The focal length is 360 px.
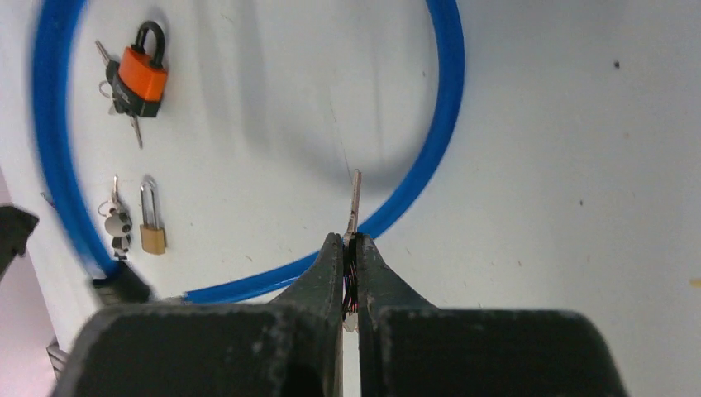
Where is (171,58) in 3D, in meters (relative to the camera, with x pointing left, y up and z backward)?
(0.148, 0.116, -0.288)

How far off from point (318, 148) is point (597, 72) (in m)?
0.153

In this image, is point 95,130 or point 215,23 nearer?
point 215,23

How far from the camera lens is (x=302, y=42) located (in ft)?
0.724

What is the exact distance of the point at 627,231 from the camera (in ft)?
0.516

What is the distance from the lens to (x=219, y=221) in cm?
30.6

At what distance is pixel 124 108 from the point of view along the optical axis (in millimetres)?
321

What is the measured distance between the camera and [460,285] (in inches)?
8.08

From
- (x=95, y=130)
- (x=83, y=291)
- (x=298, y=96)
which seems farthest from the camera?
(x=83, y=291)

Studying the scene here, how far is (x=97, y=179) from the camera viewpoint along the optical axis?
0.405 m

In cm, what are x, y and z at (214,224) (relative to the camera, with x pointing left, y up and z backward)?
(12.2, -2.2, -31.2)

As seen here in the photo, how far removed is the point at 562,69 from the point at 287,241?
0.203m

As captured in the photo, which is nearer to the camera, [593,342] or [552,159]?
[593,342]

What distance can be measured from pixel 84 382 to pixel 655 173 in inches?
7.56

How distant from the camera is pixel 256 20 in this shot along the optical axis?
234mm

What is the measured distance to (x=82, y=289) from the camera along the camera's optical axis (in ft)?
1.682

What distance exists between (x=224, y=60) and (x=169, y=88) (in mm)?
74
